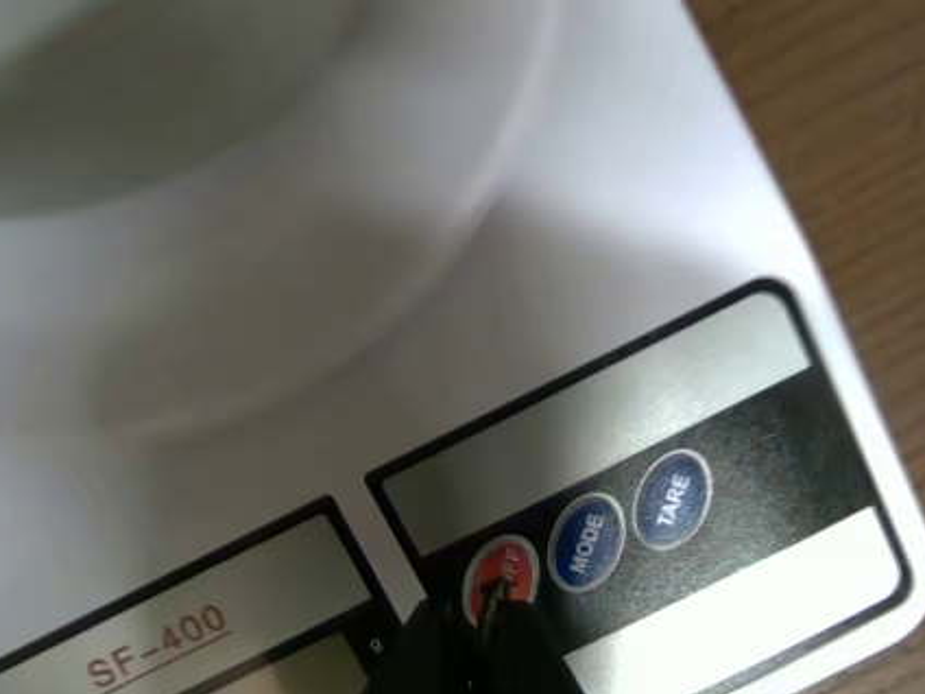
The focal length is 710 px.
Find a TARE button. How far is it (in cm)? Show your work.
Location: (673, 494)
Opposite edges: (653, 548), (691, 453)
Apparent span = √((691 - 653)² + (548 - 453)²) = 102 px
True span ≈ 1.6 cm
Distance = focal length × true span / apparent span = 710 × 1.6 / 102 = 11.1 cm
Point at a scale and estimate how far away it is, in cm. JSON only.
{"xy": [585, 426], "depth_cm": 10.5}
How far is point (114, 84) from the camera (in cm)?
9.2
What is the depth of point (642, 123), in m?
0.103
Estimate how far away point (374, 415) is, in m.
0.104
